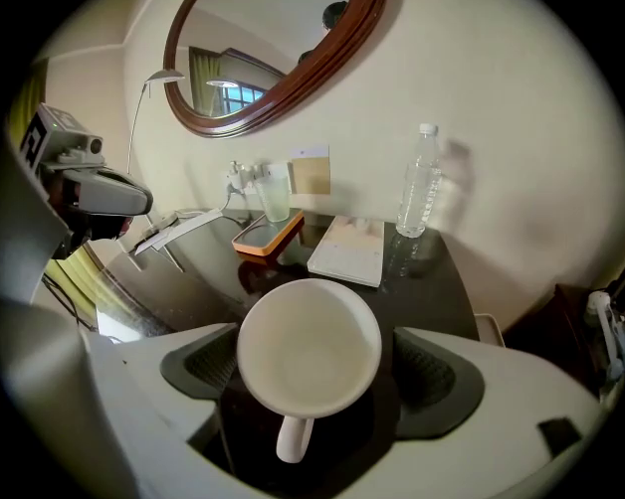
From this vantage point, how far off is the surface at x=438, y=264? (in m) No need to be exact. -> 0.22
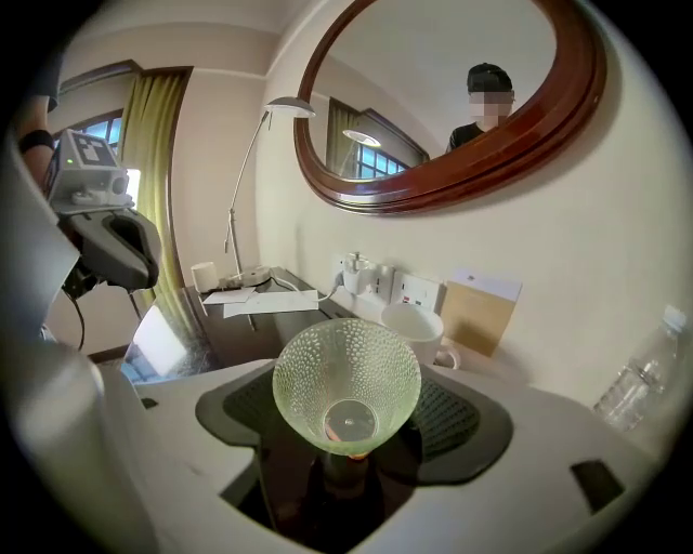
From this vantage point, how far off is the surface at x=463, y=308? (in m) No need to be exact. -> 0.21
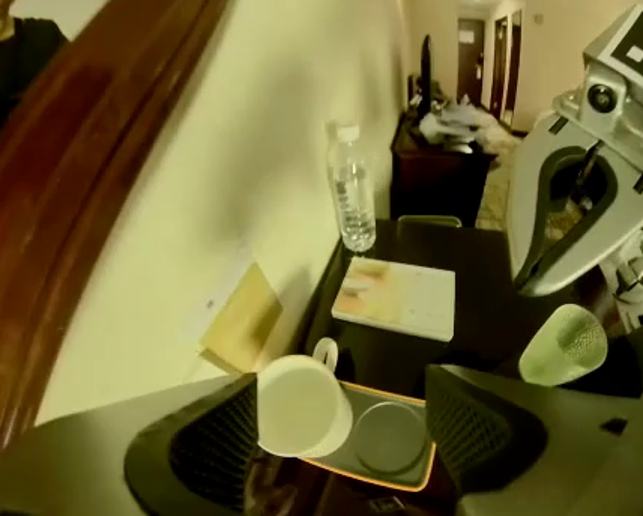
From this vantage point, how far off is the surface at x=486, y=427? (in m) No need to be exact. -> 0.06
